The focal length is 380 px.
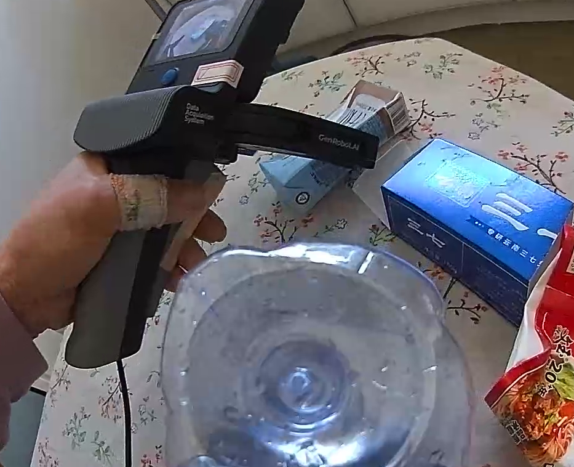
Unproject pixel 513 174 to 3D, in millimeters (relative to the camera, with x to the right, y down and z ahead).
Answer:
(124, -38, 183)

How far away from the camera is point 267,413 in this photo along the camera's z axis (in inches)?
2.73

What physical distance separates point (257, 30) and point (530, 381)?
19.6cm

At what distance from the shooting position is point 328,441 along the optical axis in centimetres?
6.4

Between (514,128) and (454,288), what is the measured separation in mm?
152

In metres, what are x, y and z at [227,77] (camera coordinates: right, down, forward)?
(-0.026, -0.069, 0.156)

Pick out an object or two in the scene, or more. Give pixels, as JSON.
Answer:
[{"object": "crushed clear bottle", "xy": [316, 411]}]

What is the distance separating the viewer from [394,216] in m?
0.23

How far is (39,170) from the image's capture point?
1.765ft

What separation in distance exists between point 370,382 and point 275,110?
0.446 ft

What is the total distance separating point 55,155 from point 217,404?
2.161 ft

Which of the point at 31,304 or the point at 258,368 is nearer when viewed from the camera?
the point at 258,368

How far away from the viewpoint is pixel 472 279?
0.19 m

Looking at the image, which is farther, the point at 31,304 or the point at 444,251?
the point at 444,251

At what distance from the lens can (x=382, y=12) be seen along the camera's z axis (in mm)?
804

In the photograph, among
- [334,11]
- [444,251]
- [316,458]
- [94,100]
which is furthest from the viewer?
[334,11]

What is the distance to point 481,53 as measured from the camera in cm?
71.6

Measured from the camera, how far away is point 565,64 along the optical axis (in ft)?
1.93
